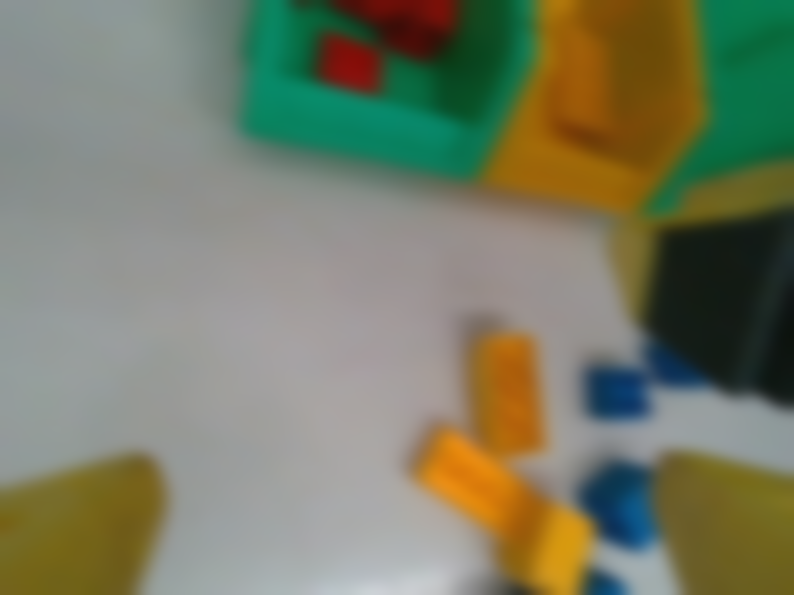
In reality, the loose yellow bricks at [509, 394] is 0.039m wide.
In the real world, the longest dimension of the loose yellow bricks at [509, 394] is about 0.065m.
